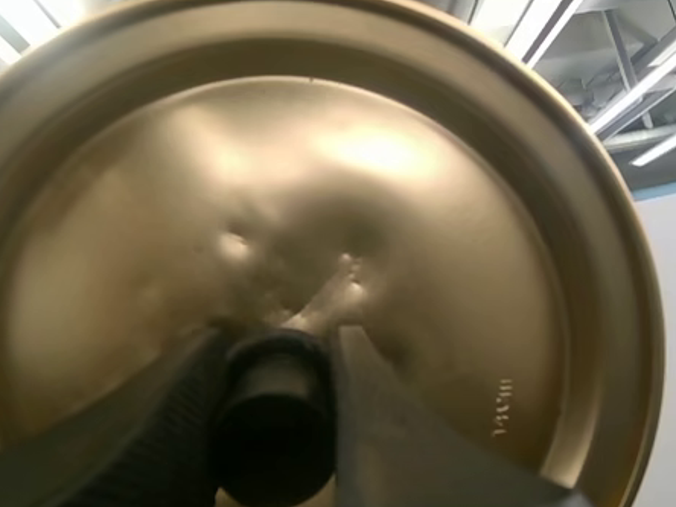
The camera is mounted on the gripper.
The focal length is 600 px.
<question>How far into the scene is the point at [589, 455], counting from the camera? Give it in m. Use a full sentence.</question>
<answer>The point at [589, 455] has a depth from the camera of 0.144 m.</answer>
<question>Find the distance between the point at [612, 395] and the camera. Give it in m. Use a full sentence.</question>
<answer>The point at [612, 395] is at a depth of 0.143 m.</answer>
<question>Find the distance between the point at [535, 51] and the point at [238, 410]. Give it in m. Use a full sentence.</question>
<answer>The actual distance between the point at [535, 51] and the point at [238, 410] is close to 2.754 m.</answer>
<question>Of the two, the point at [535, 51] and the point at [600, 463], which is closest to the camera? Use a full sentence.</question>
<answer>Of the two, the point at [535, 51] and the point at [600, 463], the one nearest the camera is the point at [600, 463].</answer>
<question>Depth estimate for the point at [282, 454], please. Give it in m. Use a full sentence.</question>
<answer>Measured from the camera, the point at [282, 454] is 0.114 m away.</answer>
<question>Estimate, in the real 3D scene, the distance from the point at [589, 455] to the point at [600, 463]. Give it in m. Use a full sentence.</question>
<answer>The real-world distance between the point at [589, 455] and the point at [600, 463] is approximately 0.003 m.</answer>
